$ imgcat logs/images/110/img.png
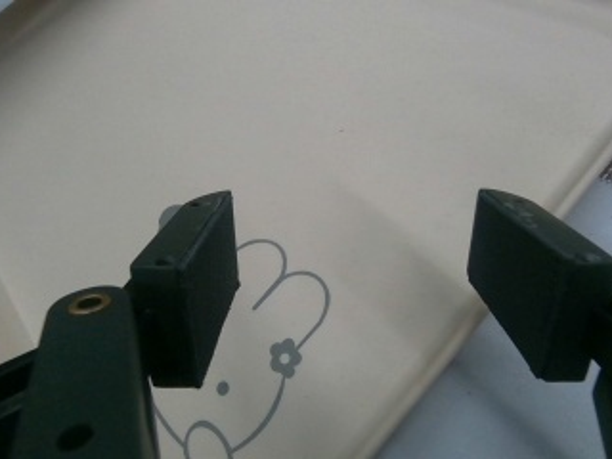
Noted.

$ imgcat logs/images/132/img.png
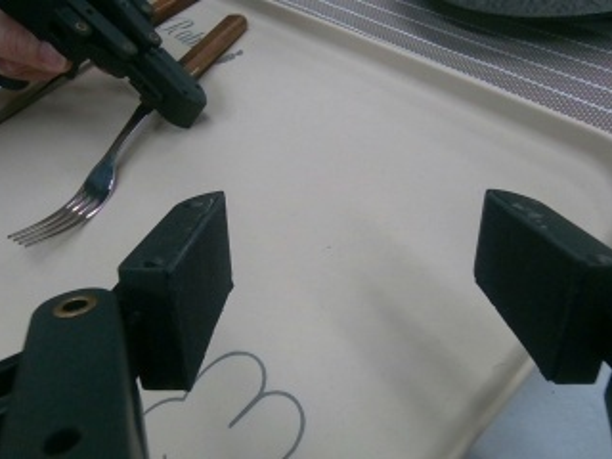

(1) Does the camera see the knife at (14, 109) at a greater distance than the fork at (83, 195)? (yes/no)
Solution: yes
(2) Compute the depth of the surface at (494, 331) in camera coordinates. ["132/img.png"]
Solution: 143 mm
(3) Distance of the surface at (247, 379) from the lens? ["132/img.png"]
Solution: 157 mm
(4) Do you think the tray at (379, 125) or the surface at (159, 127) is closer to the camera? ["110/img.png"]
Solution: the tray at (379, 125)
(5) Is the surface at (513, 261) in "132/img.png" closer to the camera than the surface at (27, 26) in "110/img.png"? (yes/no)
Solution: yes
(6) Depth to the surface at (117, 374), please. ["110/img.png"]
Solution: 57 mm
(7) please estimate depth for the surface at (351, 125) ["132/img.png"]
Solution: 218 mm
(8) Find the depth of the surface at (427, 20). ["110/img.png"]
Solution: 183 mm
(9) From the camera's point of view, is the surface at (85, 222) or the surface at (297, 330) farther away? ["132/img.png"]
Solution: the surface at (85, 222)
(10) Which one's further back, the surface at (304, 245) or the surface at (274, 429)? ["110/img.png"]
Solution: the surface at (304, 245)
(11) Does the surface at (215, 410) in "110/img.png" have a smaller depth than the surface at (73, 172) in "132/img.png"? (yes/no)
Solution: yes
